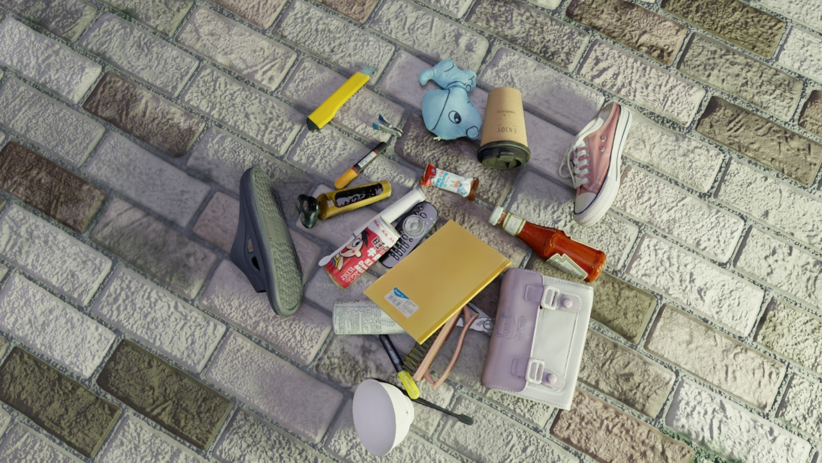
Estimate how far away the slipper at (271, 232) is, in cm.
99.9
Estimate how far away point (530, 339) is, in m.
0.895
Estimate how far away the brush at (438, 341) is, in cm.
96.6
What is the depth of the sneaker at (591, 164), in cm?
101.5
